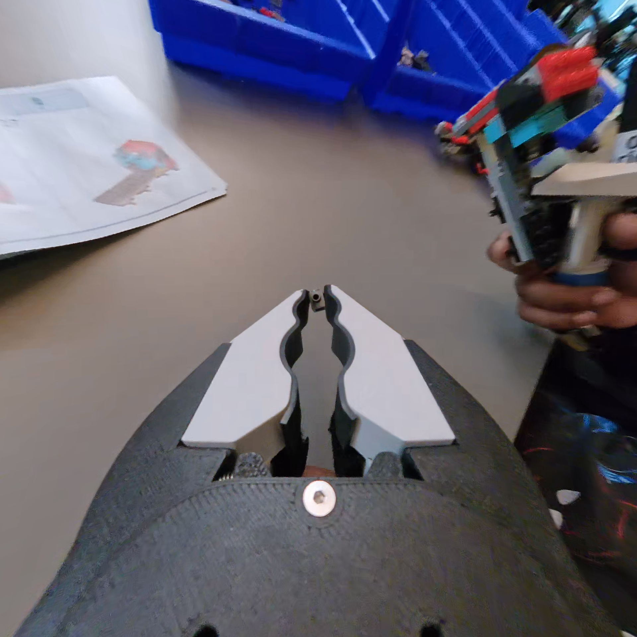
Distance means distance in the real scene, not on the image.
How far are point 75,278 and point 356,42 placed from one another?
0.353 metres

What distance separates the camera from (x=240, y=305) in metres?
0.176

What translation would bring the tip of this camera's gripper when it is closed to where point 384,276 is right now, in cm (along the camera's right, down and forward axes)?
(5.7, -2.0, 8.0)

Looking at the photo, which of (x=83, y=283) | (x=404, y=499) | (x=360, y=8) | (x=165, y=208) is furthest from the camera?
(x=360, y=8)

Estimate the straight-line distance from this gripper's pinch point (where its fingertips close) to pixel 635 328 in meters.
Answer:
0.305

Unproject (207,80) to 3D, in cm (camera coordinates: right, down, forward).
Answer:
(-10.5, -22.4, 25.1)

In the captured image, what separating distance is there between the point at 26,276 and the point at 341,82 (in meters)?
0.329

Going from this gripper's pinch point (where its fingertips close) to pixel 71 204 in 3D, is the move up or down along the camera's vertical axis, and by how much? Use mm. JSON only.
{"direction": "up", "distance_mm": 51}

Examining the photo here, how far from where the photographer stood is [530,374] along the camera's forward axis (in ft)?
0.820

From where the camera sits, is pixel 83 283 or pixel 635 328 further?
pixel 635 328

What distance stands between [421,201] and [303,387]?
0.252m

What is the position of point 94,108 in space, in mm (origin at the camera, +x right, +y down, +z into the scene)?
(-163, -152, 194)

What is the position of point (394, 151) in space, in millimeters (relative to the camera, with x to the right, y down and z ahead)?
(91, -200, 320)

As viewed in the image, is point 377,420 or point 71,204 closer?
point 377,420

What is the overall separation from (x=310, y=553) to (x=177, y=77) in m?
0.343

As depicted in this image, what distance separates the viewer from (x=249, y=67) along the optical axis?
255 mm

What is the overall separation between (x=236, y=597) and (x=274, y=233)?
203 millimetres

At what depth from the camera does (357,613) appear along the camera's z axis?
3.8 cm

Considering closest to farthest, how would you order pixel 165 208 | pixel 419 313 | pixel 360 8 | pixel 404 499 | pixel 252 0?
pixel 404 499 < pixel 165 208 < pixel 419 313 < pixel 360 8 < pixel 252 0

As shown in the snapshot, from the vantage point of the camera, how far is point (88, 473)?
0.119m

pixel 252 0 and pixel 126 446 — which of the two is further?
pixel 252 0

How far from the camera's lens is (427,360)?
0.286 feet

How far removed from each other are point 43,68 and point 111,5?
0.388 ft

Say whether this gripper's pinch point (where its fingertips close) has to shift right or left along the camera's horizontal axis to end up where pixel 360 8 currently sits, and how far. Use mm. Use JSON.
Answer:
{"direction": "right", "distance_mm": 44}

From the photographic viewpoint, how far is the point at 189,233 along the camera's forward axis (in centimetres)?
18.3

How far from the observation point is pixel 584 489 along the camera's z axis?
226 mm

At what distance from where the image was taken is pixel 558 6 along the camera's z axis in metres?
2.924
